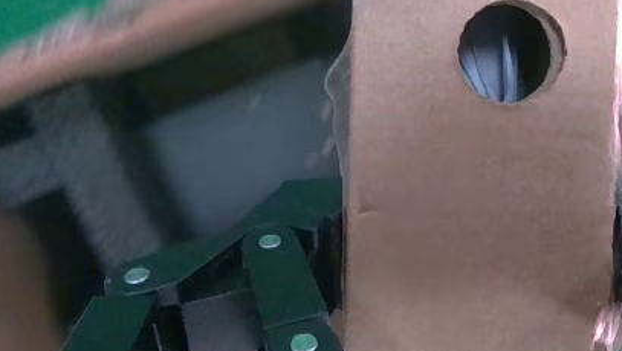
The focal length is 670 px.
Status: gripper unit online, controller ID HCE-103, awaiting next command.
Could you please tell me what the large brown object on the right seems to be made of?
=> It seems to be made of cardboard.
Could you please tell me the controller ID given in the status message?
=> The ID is HCE-103.
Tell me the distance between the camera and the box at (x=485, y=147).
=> 117 mm
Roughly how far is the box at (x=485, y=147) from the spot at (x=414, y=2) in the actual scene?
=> 29 mm
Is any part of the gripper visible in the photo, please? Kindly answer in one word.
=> Yes
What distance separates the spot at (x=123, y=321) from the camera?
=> 104 mm
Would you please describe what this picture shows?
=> A dark green jointed gripper is beside a brown object with a round hole near its top, with a blurry grey and dark background on the left.
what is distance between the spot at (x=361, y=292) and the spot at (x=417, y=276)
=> 11 mm
